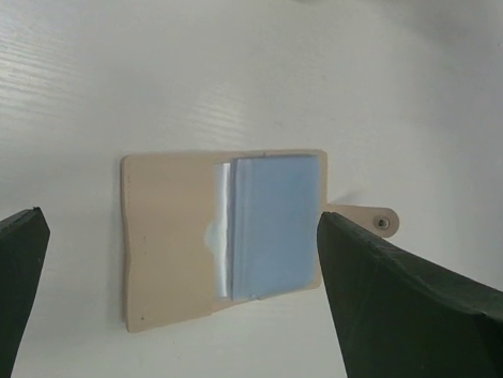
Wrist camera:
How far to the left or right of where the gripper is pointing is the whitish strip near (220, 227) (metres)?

0.019 metres to the right

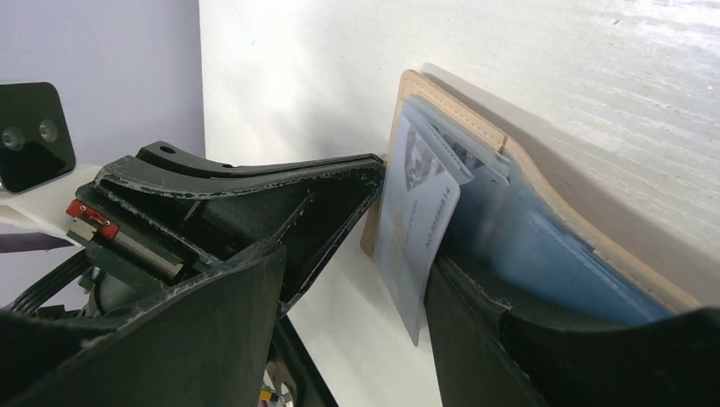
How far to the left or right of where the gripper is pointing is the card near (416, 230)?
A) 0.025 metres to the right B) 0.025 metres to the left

A

